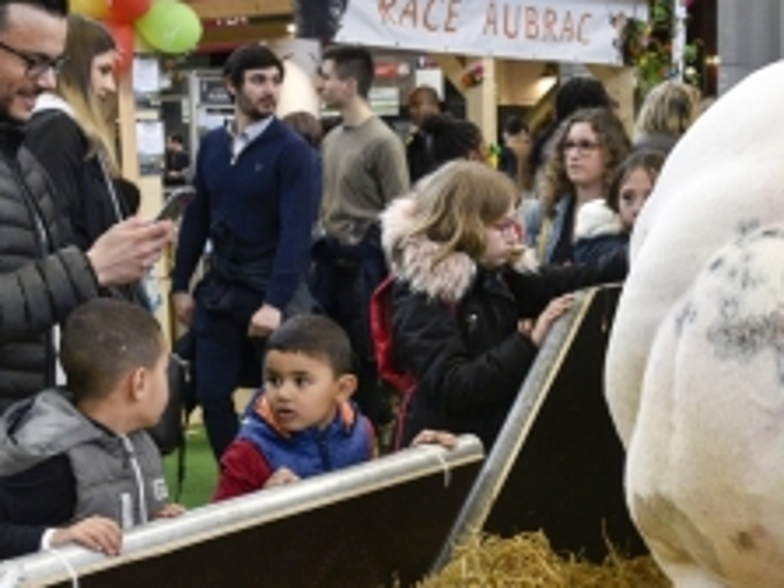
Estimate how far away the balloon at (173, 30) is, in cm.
699.6
